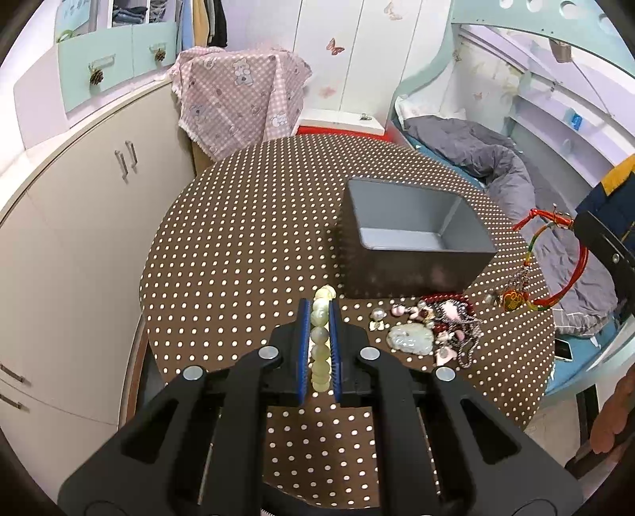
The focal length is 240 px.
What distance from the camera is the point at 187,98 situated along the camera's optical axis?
821 mm

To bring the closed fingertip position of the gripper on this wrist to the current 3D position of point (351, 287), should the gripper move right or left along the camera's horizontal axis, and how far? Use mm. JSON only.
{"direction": "right", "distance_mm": 28}

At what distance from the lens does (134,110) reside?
55.0cm

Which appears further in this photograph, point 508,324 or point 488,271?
point 488,271

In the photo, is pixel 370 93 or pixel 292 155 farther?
pixel 370 93

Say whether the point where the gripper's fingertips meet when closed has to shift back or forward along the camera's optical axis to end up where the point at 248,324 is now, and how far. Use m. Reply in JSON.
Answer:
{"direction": "forward", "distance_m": 0.057}

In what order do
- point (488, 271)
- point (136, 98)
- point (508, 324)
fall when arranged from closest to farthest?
1. point (508, 324)
2. point (488, 271)
3. point (136, 98)

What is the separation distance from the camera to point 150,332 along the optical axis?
16.4cm

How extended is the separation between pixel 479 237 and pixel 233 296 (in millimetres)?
248

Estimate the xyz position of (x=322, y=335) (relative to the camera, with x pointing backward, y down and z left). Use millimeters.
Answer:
(-116, 45, -2)

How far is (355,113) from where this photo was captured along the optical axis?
1.612m

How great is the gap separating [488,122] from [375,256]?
2.253 m

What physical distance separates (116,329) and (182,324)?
0.718 metres

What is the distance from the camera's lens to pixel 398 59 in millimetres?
1289

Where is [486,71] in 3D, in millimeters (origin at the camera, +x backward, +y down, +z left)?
(-1215, -1378, -1324)

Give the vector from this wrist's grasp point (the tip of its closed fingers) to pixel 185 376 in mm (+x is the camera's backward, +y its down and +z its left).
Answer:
(69, 7, 42)

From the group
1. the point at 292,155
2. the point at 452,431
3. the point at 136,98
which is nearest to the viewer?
the point at 452,431

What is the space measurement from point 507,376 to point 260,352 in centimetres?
25.0

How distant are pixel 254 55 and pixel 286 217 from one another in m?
0.908

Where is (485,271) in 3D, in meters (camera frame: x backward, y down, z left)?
(-0.263, 0.033, -0.215)

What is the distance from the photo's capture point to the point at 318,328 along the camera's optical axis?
11.8cm

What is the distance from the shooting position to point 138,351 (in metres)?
0.678

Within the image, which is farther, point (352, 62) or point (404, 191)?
point (352, 62)

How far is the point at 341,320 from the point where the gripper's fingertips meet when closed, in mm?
34

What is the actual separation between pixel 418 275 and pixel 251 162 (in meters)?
0.289

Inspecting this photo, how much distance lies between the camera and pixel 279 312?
200mm

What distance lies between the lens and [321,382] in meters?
0.128
